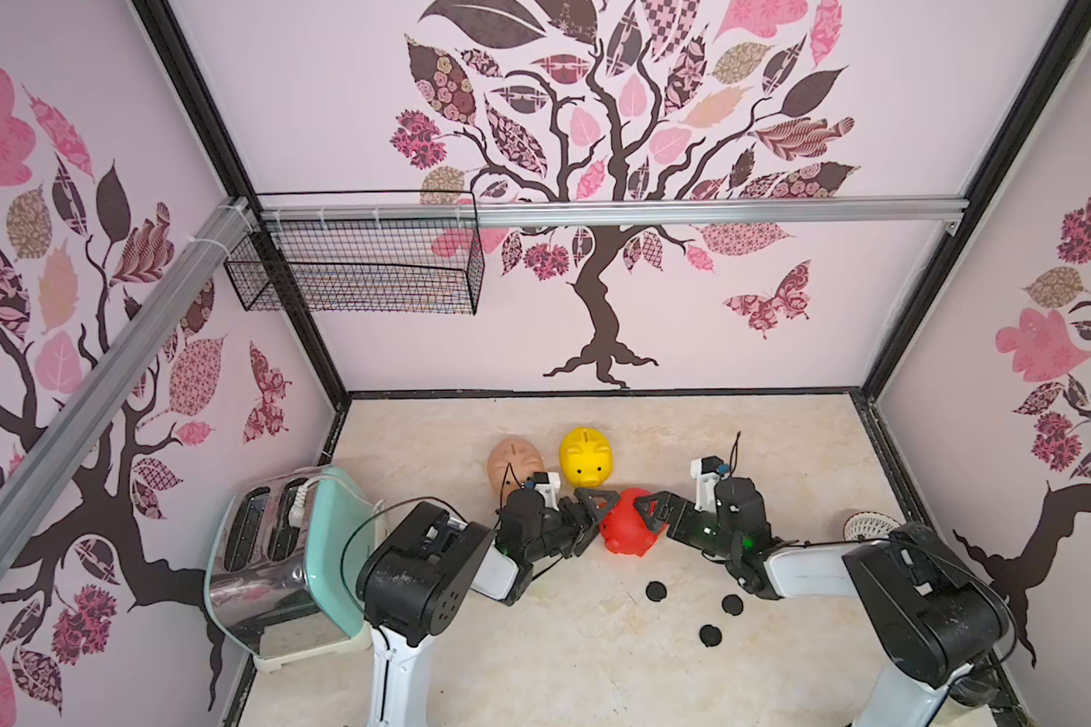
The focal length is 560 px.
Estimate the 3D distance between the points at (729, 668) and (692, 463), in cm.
32.1
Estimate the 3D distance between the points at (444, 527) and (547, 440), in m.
0.544
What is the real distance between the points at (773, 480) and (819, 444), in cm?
14.4
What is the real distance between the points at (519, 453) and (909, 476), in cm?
80.3
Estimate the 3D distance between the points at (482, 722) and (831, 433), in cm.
86.7
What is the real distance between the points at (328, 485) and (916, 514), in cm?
106.3
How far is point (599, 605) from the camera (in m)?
0.928
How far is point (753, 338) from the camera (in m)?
1.194
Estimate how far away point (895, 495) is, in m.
1.071
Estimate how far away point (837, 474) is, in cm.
109.9
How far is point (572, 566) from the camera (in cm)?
98.4
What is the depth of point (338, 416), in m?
1.256
